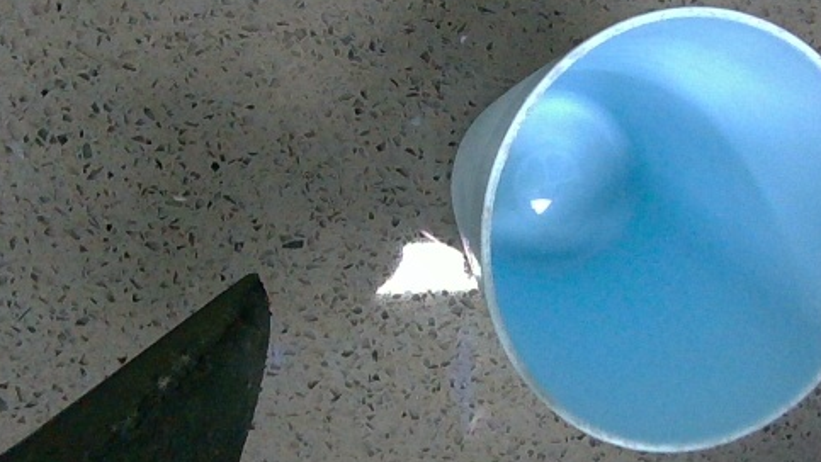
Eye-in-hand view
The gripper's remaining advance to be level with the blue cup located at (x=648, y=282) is 5.8 cm.
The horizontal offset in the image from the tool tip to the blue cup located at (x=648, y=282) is 3.2 cm to the right.
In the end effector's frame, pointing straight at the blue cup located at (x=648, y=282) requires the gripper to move down.
